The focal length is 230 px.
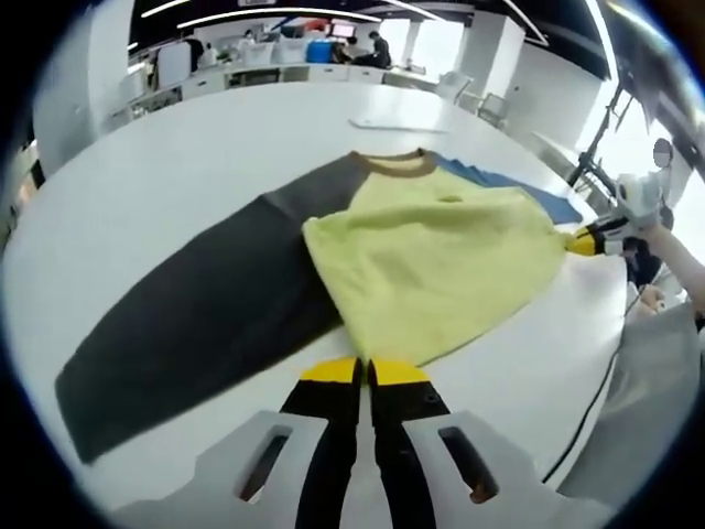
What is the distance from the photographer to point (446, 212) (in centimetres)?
19.0

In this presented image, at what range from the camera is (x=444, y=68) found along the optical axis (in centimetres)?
349.1

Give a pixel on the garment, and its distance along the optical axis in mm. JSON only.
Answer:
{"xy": [435, 259], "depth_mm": 170}

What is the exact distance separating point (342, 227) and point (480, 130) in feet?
2.46

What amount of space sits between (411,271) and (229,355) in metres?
0.13

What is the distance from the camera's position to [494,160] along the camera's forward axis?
1.446ft

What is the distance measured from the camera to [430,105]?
71.7 cm

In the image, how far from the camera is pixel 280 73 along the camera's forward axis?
2177 mm

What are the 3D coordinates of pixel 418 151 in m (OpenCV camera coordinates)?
(0.092, -0.176, 0.347)

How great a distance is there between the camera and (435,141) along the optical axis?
0.42m

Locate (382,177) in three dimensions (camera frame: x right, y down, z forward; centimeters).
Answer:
(2.6, -9.9, 27.4)

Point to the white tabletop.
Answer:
[165, 143]

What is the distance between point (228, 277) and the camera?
15.6 centimetres

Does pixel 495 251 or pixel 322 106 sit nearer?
pixel 495 251

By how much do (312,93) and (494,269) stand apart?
70.2cm

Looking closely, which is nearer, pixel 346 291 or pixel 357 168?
pixel 346 291

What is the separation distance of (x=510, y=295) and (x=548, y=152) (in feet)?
7.67

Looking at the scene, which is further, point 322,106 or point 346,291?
point 322,106

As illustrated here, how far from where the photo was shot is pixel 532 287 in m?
0.19
